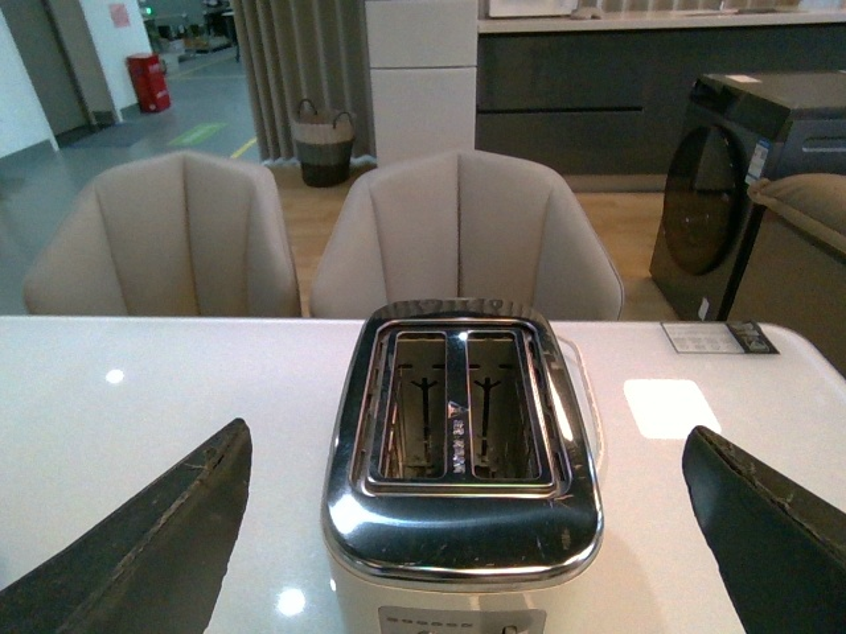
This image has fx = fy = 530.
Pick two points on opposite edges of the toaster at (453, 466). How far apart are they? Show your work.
Real size ~ 15.4 cm
Endpoints: (328, 466), (594, 466)
Apparent size = 594 - 328 = 266 px
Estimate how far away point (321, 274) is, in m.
0.852
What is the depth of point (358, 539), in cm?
26.7
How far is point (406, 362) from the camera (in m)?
0.432
